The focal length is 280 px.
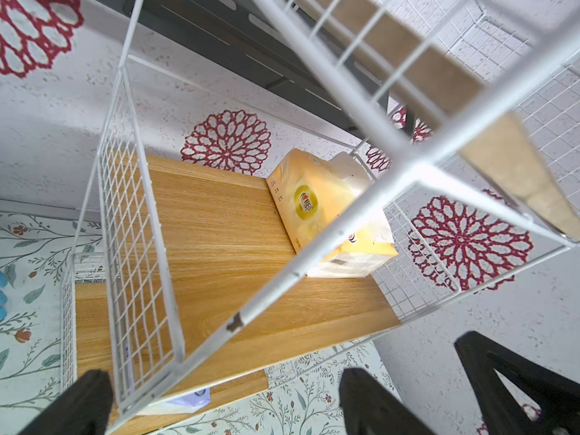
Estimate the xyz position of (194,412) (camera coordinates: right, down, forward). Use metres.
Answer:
(-0.130, 0.248, 0.351)

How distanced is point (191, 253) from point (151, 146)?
293mm

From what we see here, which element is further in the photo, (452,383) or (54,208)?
(452,383)

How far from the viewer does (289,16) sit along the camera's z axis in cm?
6.8

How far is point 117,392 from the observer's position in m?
0.125

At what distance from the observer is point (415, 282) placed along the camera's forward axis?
0.747 m

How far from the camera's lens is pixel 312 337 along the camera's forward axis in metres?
0.236

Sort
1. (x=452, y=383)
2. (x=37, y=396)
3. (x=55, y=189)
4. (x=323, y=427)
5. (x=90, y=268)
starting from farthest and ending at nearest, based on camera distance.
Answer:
1. (x=452, y=383)
2. (x=323, y=427)
3. (x=55, y=189)
4. (x=90, y=268)
5. (x=37, y=396)

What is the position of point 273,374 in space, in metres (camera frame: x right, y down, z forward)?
(-0.033, 0.261, 0.488)

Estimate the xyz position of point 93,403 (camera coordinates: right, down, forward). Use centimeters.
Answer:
(-5.9, 5.3, 7.2)

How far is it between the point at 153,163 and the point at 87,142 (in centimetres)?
22.3

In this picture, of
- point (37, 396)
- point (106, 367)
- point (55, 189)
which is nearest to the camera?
point (37, 396)

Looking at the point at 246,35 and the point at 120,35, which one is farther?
the point at 120,35

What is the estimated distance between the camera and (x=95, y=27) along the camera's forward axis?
279 mm

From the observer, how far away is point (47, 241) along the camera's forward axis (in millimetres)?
351

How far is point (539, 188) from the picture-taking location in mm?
95

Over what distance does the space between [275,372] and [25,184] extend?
1.673 ft

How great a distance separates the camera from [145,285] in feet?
0.485

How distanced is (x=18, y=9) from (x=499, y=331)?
0.881 metres

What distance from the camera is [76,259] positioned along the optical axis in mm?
353

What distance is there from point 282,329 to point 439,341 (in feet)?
1.985

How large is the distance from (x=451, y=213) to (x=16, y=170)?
2.775 feet

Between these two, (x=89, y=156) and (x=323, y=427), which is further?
(x=323, y=427)
